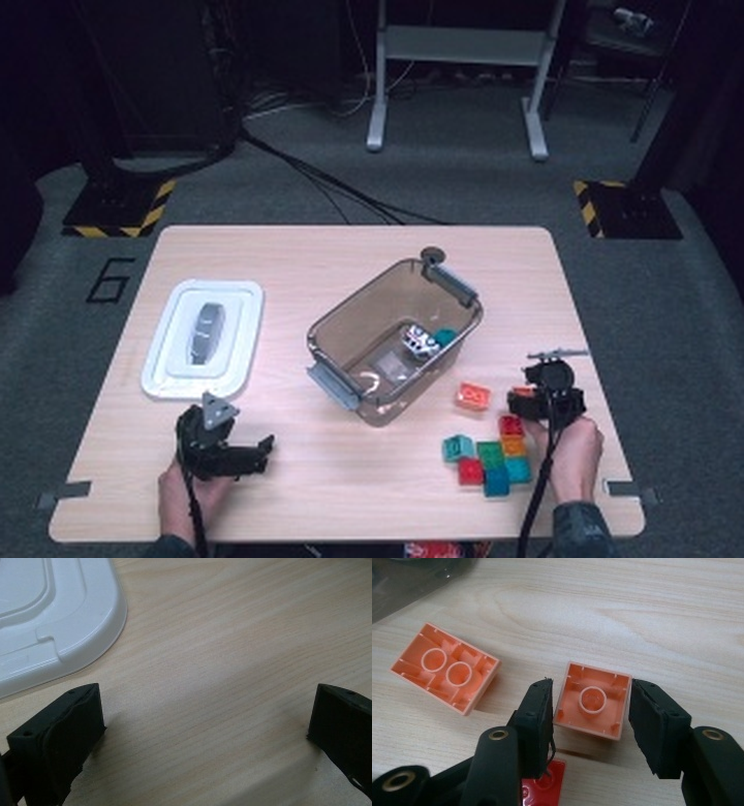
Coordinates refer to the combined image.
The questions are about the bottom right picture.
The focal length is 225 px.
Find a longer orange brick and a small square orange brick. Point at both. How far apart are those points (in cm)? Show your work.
Longer orange brick: pixel (446, 668), depth ≈ 11.6 cm
Small square orange brick: pixel (591, 698), depth ≈ 10.1 cm
Difference across the image ≈ 7.6 cm
Depth difference = 11.6 - 10.1 = 1.5 cm
Total distance = sqrt(difference across the image^2 + depth difference^2) = sqrt(7.6^2 + 1.5^2) = 7.7 cm
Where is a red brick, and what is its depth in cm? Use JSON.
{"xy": [547, 785], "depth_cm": 9.9}
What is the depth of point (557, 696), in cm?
13.2
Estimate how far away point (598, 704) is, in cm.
9.9
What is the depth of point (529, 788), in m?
0.100
